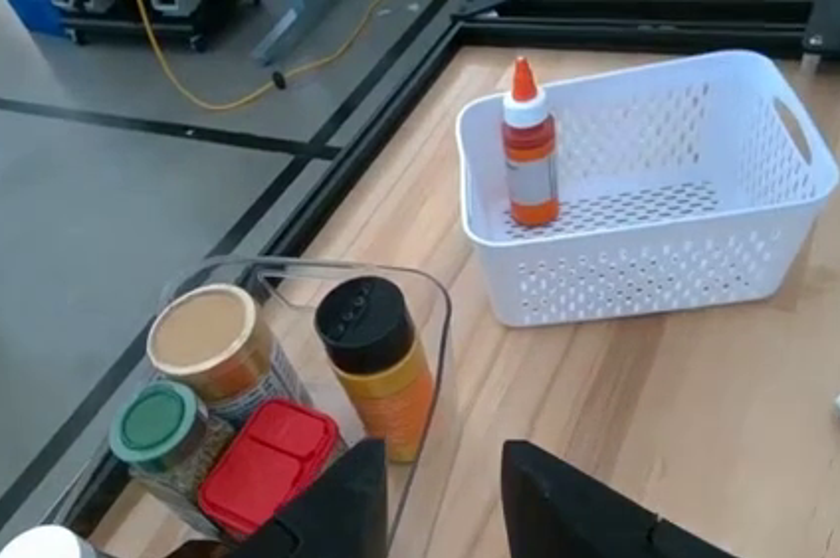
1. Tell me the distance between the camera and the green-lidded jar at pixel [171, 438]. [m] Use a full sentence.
The green-lidded jar at pixel [171, 438] sits 0.287 metres from the camera.
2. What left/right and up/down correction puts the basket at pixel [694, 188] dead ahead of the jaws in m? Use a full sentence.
Relative to where the gripper currently aims, the basket at pixel [694, 188] lies 0.204 metres right and 0.016 metres up.
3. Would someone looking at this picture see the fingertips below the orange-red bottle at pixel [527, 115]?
Yes.
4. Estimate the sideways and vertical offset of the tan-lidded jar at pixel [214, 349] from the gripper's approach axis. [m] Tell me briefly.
Shift 0.095 metres left and 0.044 metres down.
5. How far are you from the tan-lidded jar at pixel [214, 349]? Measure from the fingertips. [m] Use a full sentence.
Right now, the tan-lidded jar at pixel [214, 349] is 0.222 metres from the gripper tips.
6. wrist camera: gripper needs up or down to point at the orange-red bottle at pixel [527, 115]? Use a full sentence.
In this camera frame, the fingers aim at the orange-red bottle at pixel [527, 115] once they move up.
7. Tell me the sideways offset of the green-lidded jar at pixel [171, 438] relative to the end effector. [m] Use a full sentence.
Measured sideways from the fingers, the position of the green-lidded jar at pixel [171, 438] is 0.109 metres left.
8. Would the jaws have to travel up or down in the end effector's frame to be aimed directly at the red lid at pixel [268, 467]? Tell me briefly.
Shift down.
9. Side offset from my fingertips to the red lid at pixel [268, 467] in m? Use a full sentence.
To be in line with the red lid at pixel [268, 467], the fingertips should slide 0.066 metres left.
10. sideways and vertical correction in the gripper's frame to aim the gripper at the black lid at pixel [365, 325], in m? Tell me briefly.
Move 0.022 metres left and 0.030 metres down.
